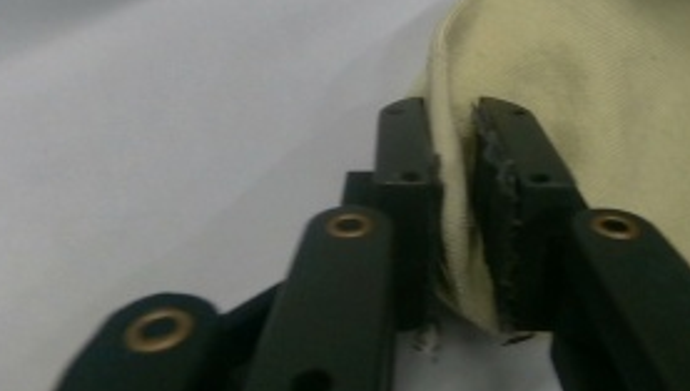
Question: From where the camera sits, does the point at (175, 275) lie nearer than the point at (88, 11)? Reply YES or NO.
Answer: YES

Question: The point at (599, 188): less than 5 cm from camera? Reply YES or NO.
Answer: NO

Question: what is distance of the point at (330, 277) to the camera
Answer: 6.3 cm

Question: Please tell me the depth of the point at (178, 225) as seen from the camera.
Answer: 10.7 cm

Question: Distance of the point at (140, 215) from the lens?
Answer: 10.7 cm

